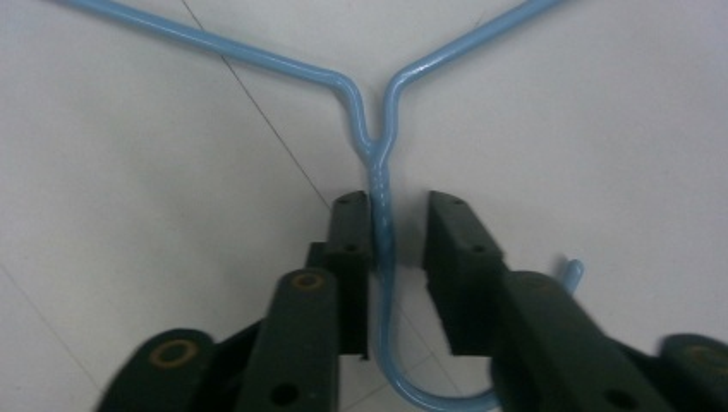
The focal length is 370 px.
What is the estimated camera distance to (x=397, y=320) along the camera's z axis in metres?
0.112

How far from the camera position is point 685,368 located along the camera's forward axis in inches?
2.08

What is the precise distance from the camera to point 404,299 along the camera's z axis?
0.111 m

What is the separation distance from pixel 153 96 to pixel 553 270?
126mm

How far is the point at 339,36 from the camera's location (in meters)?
0.102

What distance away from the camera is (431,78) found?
0.337ft

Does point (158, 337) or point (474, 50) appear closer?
point (158, 337)

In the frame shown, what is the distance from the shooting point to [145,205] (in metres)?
0.108

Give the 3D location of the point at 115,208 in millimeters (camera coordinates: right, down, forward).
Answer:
(-72, 1, 109)

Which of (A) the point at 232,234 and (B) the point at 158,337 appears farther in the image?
(A) the point at 232,234

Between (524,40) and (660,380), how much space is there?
8.5 centimetres

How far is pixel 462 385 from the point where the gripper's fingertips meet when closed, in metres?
0.052

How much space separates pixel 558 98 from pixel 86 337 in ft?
0.513

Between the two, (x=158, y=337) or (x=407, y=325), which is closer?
(x=158, y=337)

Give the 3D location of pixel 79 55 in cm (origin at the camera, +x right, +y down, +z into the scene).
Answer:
(-7.9, -4.2, 10.3)

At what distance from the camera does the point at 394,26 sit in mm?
101

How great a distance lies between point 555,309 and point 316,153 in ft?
0.233

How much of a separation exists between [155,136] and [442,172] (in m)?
0.082

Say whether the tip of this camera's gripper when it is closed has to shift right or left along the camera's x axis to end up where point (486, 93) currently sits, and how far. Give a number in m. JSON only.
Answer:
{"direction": "right", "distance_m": 0.025}

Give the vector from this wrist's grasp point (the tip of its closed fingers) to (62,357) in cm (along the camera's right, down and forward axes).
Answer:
(-10.2, 3.9, 0.2)

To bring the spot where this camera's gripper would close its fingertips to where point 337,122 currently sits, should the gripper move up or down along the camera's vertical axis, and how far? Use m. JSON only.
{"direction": "up", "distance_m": 0.032}

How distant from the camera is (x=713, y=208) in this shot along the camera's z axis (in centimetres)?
10.7

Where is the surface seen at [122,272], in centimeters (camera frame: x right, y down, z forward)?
(-7.2, 2.0, 11.1)

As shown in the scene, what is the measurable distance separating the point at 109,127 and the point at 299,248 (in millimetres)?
64

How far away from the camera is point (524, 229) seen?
10.8 centimetres
